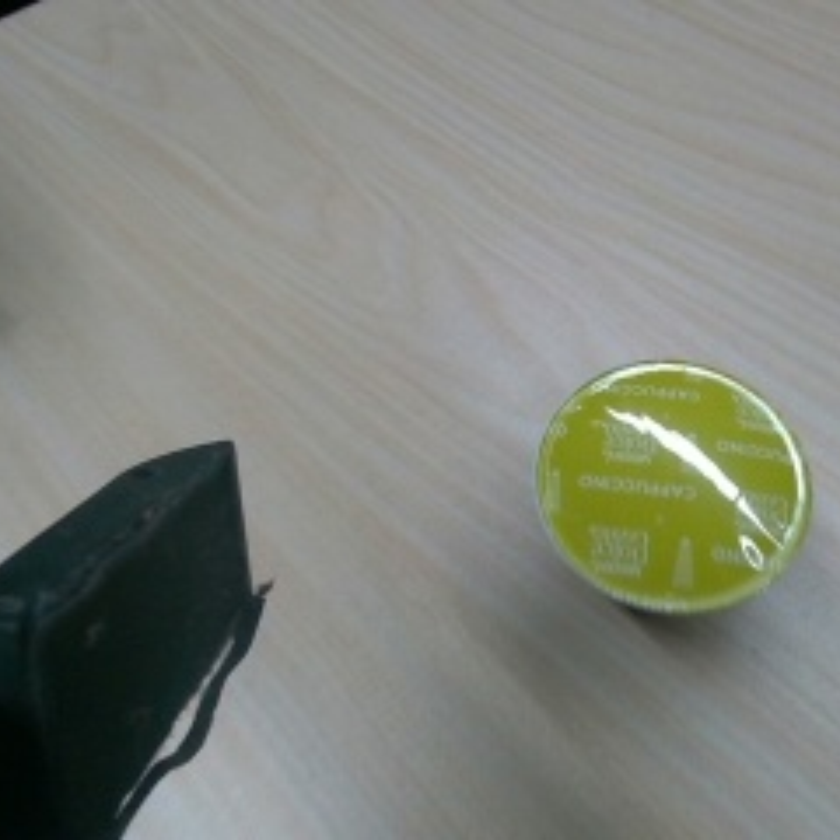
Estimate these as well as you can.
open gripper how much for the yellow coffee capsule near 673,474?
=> Around 4.9 cm across.
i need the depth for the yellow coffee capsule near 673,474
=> About 13.9 cm from the camera.
